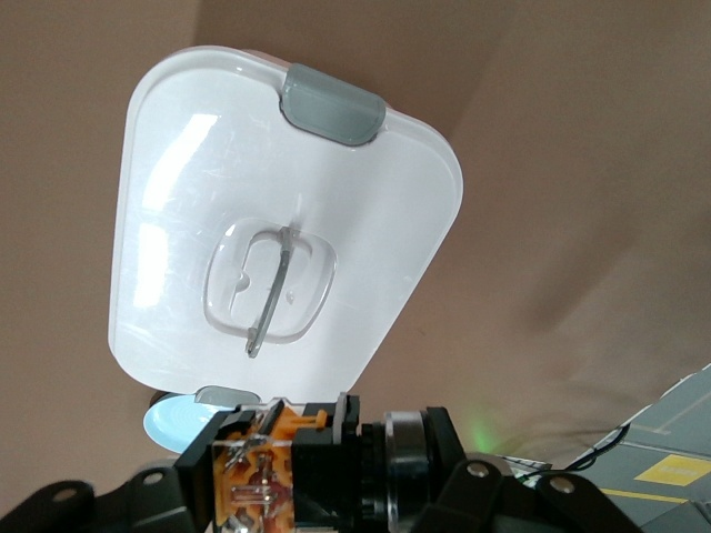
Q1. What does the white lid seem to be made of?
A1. Glossy plastic

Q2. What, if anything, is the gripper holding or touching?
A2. It doesn't seem to be holding anything, though it's hard to be sure from this angle.

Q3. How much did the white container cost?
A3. Can't tell from the photo

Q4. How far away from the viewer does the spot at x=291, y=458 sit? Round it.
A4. 12 cm

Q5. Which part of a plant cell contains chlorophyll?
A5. The chloroplasts

